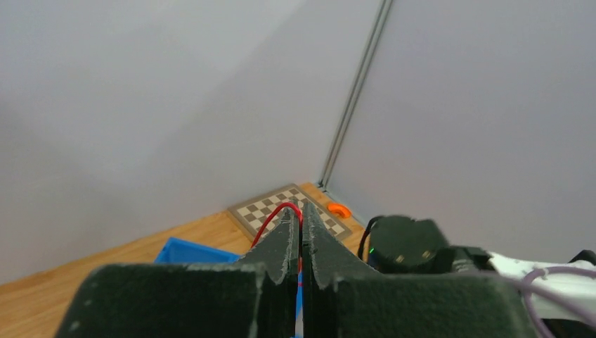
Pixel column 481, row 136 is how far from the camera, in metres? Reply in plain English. Depth: 0.802m.
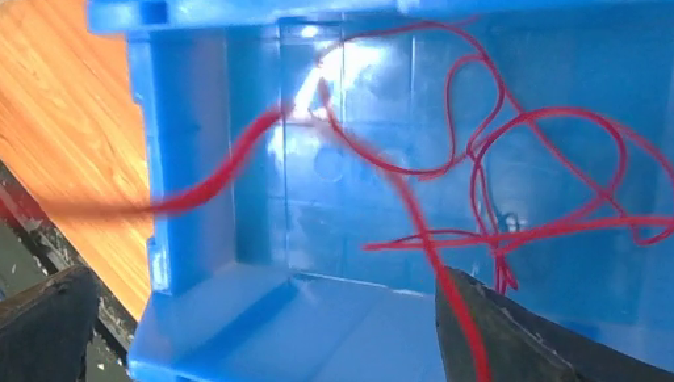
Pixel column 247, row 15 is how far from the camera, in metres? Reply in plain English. Depth: 0.170m.
